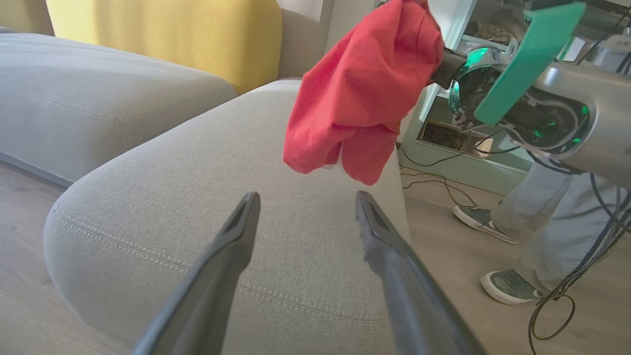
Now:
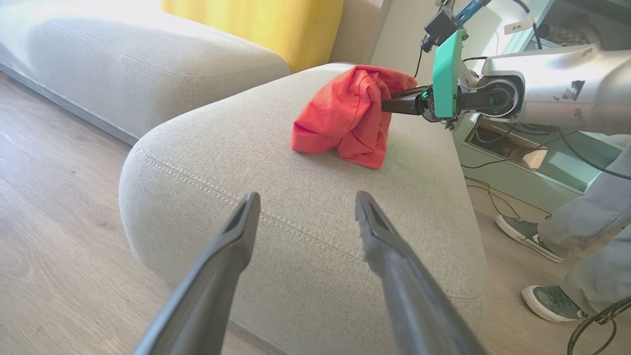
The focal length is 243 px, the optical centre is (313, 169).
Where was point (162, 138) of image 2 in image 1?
[78, 196]
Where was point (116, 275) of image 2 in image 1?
[64, 333]
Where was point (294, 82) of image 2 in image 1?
[230, 110]
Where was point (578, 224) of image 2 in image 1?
[524, 207]
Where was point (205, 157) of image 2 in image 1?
[121, 212]
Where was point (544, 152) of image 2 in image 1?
[491, 139]
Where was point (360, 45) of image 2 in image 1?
[307, 57]
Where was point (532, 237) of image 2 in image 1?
[488, 224]
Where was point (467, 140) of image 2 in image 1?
[419, 138]
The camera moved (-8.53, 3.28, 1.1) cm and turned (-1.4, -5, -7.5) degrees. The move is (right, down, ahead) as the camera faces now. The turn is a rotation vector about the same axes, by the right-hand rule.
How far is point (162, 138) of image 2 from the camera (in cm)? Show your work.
Match in image 1: (78, 196)
Lens distortion: too large to triangulate
Depth by eye ≈ 34.5 cm
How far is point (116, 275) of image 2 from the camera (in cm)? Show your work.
Match in image 1: (64, 333)
Lens distortion: too large to triangulate
Depth by eye ≈ 48.4 cm
